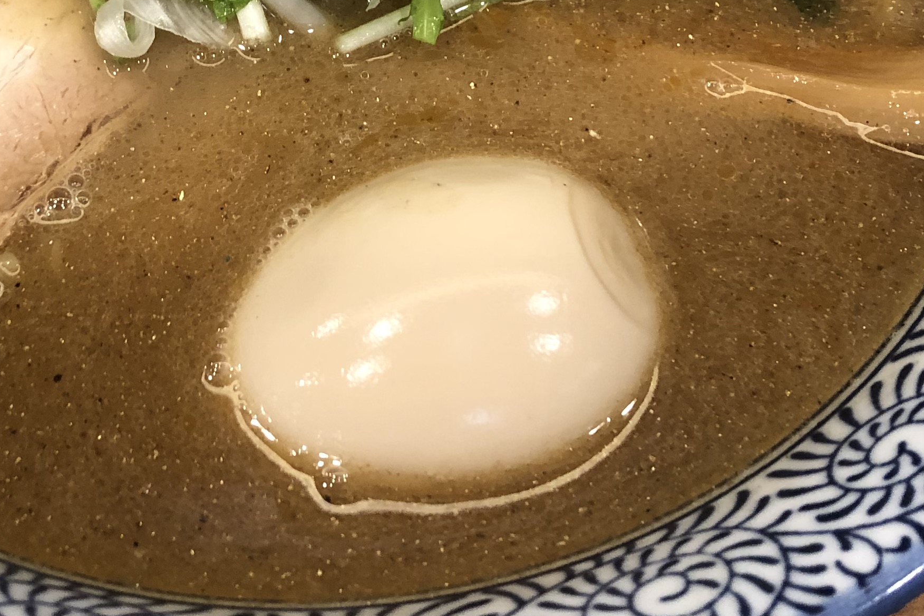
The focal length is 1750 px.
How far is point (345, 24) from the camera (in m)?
0.239
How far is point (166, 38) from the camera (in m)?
0.237
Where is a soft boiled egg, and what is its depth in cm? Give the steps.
Position in the image: (445, 326)
Edges: (231, 374), (652, 278)
Size in the image = √((652 - 231)² + (374 - 278)²) = 432 px
Real size ≈ 5.1 cm
Depth = focal length × real size / size in the image = 1750 × 5.1 / 432 = 20.7 cm
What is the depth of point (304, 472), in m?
0.204
